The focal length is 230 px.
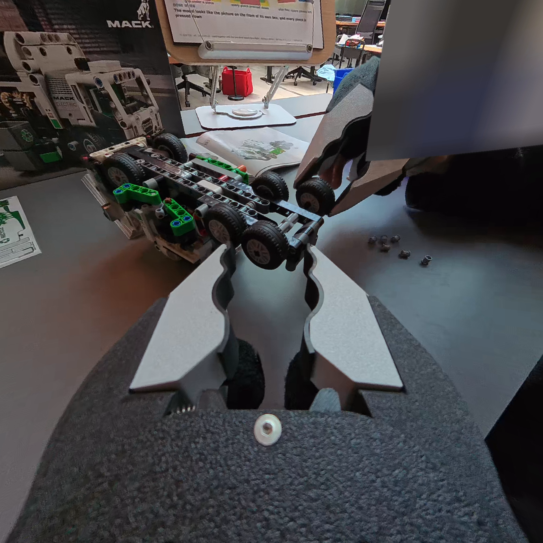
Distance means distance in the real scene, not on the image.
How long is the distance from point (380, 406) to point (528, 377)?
0.699ft

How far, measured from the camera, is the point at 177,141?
0.212 meters

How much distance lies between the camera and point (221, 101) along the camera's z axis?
10.760 feet

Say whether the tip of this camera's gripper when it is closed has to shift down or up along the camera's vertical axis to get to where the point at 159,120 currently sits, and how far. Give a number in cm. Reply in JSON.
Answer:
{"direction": "up", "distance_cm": 23.8}

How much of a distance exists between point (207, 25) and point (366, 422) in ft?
1.864

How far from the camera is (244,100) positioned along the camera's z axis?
3.372 m

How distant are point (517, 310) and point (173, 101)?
0.533 m

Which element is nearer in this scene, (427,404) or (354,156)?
(427,404)

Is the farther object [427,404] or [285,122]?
[285,122]

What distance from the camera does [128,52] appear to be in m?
0.310

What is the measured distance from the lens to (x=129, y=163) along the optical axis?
179 millimetres

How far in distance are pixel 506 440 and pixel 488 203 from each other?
0.265 meters

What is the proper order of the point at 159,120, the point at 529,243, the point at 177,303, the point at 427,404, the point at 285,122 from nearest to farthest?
the point at 427,404 → the point at 177,303 → the point at 529,243 → the point at 159,120 → the point at 285,122

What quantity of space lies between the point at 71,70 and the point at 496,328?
1.818 ft

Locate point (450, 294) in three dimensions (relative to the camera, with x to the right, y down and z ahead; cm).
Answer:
(17.9, 2.3, 22.7)

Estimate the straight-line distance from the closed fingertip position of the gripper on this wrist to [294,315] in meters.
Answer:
0.078

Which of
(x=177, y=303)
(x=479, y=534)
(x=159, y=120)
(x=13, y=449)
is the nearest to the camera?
(x=479, y=534)

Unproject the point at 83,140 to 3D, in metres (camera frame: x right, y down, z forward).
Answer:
(-0.277, -0.192, 0.335)

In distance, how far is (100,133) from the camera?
342 mm

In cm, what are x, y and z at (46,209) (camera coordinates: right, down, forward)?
(-28.6, -7.9, 29.0)

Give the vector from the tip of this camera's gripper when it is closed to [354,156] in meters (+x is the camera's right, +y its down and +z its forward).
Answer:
(0.086, -0.106, 0.085)

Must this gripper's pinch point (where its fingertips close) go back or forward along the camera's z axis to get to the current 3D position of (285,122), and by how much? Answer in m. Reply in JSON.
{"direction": "forward", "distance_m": 0.383}

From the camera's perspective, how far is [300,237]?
14.5 cm

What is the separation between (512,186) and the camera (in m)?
0.267

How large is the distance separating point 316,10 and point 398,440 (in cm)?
65.6

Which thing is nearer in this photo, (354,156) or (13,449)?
(13,449)

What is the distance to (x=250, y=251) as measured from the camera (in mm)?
143
